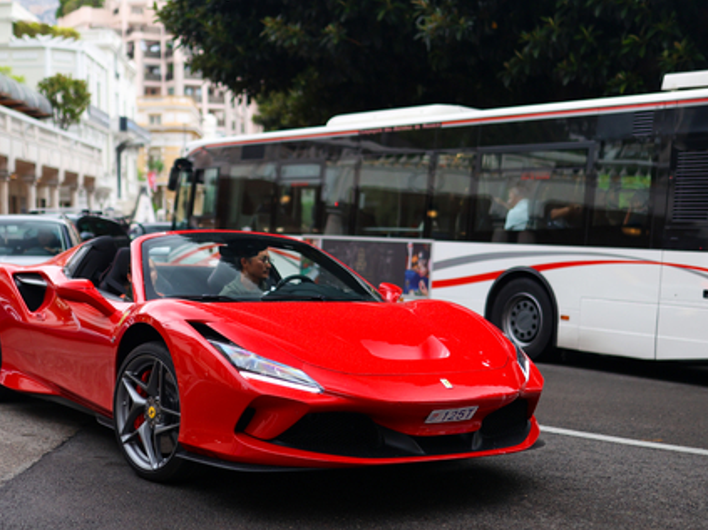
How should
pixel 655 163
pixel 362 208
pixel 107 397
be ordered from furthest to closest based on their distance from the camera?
pixel 362 208, pixel 655 163, pixel 107 397

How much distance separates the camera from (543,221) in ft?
34.4

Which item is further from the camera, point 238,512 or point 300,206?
point 300,206

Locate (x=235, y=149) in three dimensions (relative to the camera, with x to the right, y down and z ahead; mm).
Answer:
(-1893, -1839, 14594)

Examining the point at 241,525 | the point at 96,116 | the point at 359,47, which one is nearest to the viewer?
the point at 241,525

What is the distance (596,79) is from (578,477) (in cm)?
960

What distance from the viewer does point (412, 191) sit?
472 inches

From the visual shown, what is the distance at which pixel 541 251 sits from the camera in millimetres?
10435

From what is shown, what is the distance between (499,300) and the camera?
10.9 m

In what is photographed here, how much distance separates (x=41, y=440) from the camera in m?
5.58

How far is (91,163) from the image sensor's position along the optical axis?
182 feet

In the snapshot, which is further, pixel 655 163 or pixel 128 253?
pixel 655 163

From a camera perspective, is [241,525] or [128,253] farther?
[128,253]

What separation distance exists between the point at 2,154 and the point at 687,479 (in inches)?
1385

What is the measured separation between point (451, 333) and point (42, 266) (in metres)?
3.16

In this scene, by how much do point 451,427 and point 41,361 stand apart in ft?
10.2

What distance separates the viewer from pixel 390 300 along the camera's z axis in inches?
216

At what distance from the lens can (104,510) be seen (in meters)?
4.13

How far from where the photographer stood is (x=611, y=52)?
1314cm

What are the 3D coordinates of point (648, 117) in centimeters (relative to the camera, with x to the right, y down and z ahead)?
(300, -150, 957)

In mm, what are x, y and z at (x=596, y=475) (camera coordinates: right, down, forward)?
(1289, 1123, 5015)

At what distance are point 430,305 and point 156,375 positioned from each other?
1667 mm

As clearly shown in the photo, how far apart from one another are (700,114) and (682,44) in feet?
11.8
